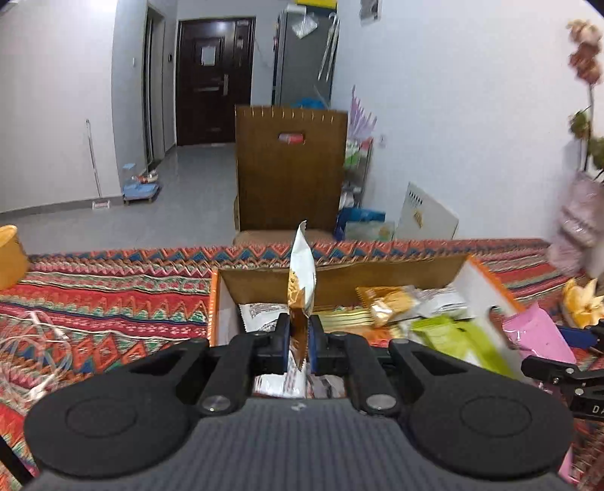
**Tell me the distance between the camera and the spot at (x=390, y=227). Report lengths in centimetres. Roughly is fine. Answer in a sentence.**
It's 156 cm away.

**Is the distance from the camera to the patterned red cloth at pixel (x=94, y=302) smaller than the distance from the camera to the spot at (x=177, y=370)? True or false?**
false

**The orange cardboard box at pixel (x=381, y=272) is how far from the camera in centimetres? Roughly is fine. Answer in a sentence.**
The camera is 32 cm from the orange cardboard box at pixel (x=381, y=272).

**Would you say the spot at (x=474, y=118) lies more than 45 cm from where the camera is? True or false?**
true

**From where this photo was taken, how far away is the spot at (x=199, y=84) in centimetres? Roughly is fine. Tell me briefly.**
355 cm, roughly.

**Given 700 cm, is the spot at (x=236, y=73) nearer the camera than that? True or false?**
true

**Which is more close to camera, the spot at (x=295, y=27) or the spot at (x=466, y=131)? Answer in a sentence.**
The spot at (x=466, y=131) is nearer the lens.

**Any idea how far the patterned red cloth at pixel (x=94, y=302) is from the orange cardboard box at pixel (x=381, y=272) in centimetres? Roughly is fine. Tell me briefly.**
Approximately 37 cm.

